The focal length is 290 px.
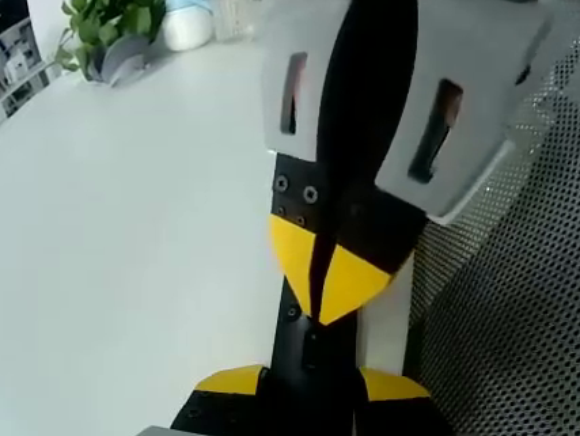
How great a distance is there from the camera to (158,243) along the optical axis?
0.650 ft

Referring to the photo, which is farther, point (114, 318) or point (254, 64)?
point (254, 64)

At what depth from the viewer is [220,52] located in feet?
1.524

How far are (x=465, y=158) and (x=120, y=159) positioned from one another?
0.314m

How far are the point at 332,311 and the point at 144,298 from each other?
0.416 feet

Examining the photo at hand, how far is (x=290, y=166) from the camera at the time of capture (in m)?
0.105

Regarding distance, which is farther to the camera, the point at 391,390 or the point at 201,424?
the point at 391,390

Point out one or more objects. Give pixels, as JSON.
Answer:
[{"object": "plant", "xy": [116, 6]}, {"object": "black remote", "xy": [313, 386]}]

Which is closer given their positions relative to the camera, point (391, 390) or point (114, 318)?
point (391, 390)

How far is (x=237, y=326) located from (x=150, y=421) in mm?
83

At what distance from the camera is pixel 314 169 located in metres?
0.098

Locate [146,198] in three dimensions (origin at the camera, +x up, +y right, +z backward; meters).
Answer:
(0.016, -0.126, -0.228)

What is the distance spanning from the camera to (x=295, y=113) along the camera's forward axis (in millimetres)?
92

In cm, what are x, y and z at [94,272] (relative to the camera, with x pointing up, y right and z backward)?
(-4.2, -15.5, -18.5)

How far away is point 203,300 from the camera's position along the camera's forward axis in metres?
0.170

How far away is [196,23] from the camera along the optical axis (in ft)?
1.651

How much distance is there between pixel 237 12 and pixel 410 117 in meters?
0.602

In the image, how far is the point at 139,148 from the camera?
0.276m
